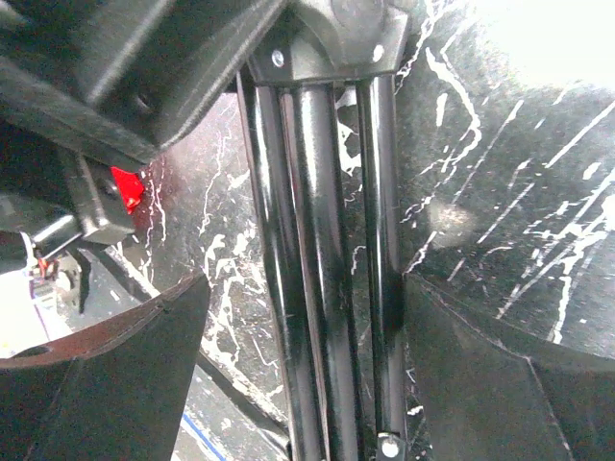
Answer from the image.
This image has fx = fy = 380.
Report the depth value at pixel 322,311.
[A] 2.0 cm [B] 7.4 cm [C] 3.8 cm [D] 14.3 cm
D

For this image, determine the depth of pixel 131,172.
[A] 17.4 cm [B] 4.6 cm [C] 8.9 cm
C

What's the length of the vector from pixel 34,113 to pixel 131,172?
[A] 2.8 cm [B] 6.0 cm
A

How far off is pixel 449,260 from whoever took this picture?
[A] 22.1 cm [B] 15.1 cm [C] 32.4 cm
B

